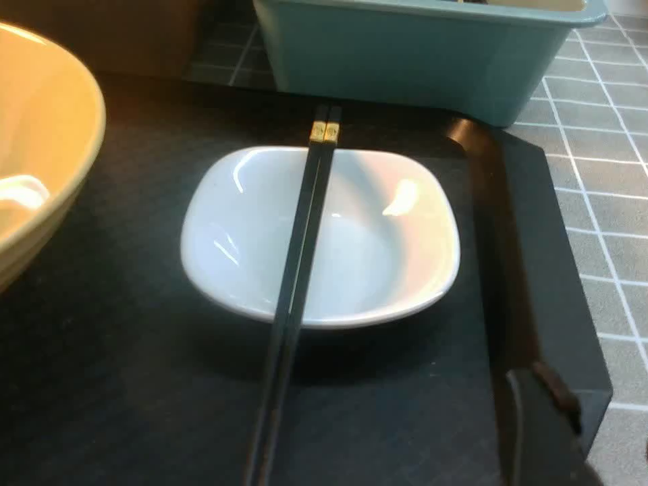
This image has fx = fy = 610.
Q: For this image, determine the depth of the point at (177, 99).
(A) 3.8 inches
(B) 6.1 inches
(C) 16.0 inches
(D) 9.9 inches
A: (C) 16.0 inches
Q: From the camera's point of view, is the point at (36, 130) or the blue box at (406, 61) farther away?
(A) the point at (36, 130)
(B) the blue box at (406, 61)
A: (B) the blue box at (406, 61)
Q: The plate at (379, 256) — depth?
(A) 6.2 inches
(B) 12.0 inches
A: (B) 12.0 inches
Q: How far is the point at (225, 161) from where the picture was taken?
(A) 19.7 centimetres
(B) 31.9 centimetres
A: (B) 31.9 centimetres
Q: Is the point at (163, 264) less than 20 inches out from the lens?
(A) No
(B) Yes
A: (B) Yes
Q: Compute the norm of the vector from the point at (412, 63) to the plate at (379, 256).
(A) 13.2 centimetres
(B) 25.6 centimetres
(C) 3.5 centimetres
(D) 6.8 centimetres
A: (A) 13.2 centimetres
